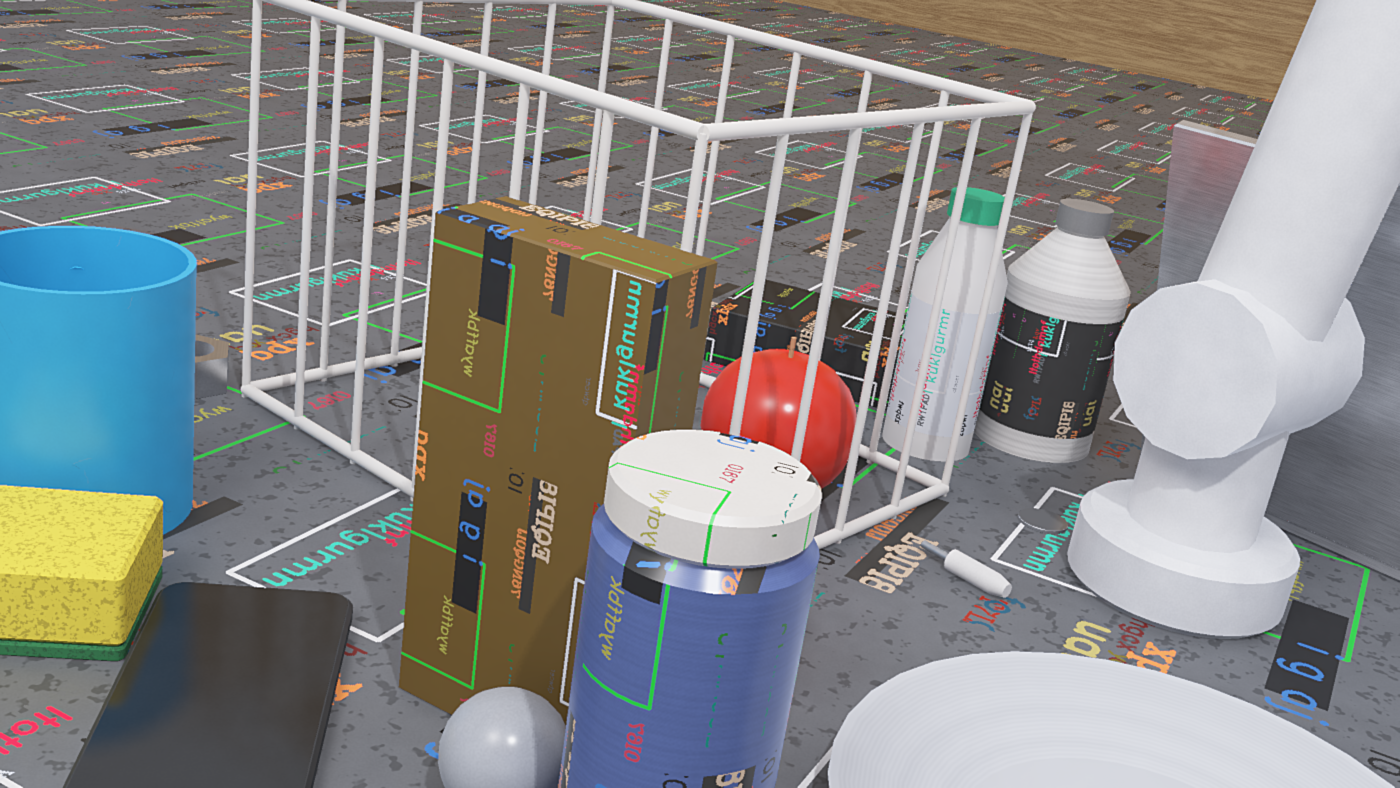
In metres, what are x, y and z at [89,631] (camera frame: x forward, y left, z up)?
(0.513, 0.217, -0.085)

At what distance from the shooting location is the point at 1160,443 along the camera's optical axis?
0.645m

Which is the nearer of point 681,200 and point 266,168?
point 266,168

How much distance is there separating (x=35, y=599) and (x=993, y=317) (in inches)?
19.42

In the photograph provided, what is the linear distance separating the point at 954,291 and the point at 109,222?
59.0 cm

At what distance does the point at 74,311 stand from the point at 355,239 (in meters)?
0.496

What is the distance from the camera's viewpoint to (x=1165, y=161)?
184.5 cm

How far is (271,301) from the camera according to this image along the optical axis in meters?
0.892

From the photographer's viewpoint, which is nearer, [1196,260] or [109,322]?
[109,322]

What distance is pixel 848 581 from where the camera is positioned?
0.657m

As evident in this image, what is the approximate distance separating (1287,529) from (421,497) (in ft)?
1.644

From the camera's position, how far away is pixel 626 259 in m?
0.442

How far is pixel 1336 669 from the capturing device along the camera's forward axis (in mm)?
645

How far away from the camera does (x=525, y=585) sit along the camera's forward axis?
1.585 ft

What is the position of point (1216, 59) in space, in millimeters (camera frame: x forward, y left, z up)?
(2665, -956, 619)

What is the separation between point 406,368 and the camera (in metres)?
0.821

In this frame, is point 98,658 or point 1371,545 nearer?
point 98,658
